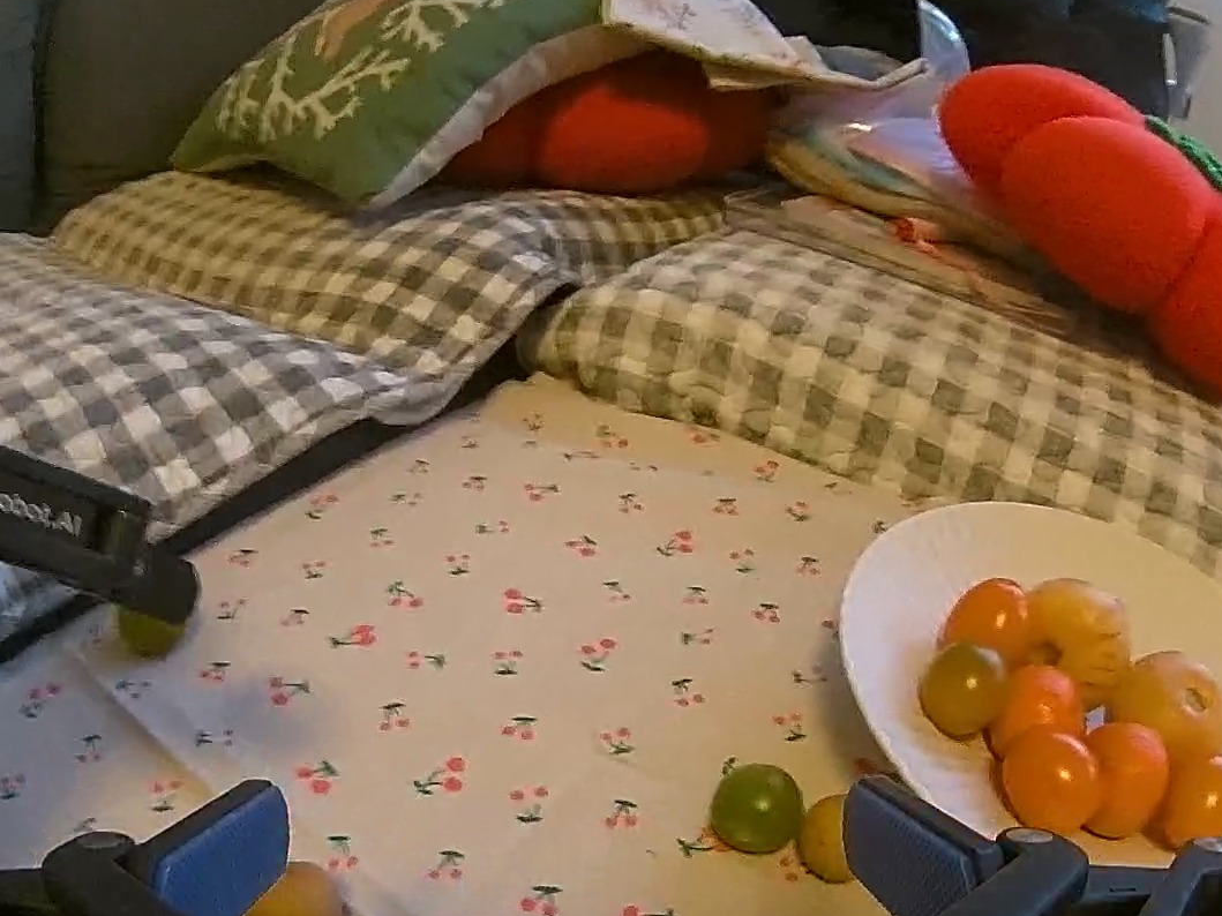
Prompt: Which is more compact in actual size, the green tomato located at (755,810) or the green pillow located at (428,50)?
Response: the green tomato

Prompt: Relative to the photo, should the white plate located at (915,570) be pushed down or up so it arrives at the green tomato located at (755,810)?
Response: down

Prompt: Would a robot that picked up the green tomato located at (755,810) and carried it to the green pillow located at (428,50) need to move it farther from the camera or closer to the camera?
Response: farther

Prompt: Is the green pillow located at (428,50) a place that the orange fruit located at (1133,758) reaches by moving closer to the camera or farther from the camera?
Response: farther

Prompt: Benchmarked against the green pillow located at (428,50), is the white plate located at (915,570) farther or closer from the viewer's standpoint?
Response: closer

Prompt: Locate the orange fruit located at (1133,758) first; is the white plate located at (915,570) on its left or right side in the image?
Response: left

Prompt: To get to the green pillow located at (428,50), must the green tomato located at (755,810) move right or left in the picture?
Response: left

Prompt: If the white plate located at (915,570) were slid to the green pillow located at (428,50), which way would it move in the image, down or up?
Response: up

